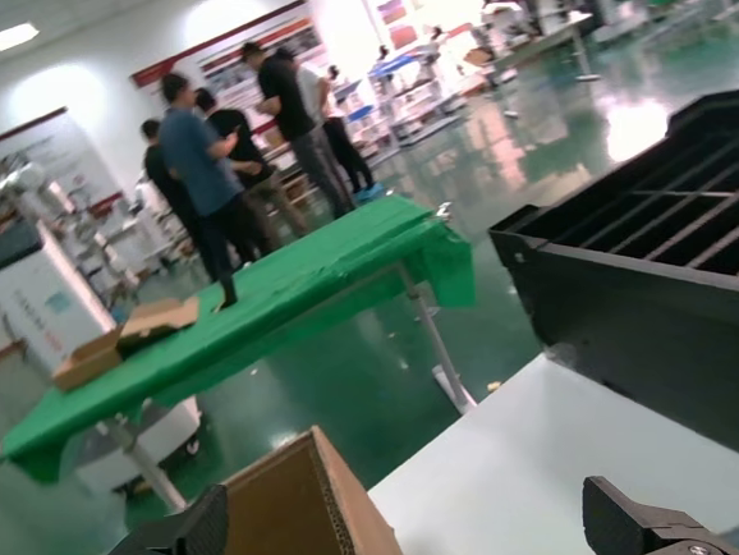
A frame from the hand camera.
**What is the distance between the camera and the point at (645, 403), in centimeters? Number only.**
45.0

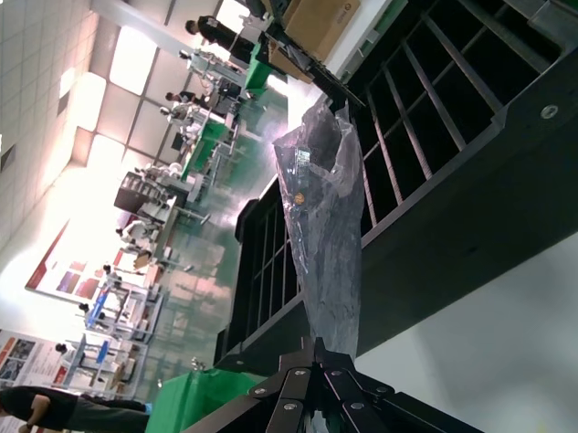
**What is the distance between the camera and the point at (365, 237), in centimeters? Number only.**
35.0

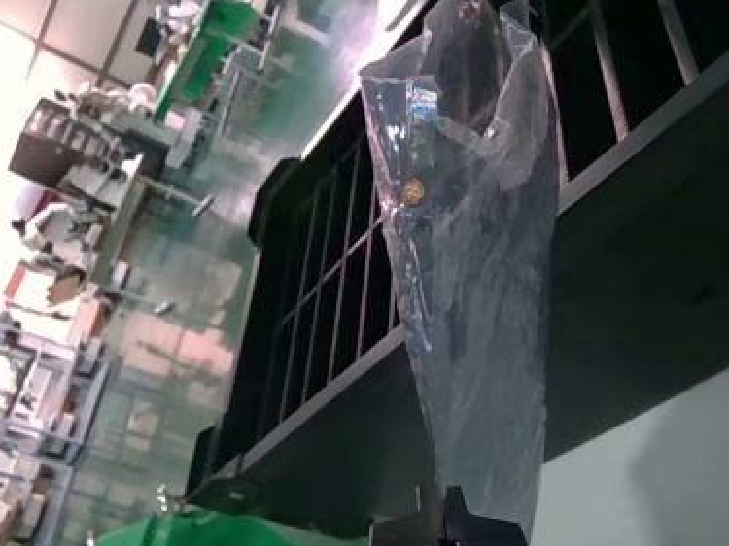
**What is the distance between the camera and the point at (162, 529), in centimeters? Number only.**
120.5

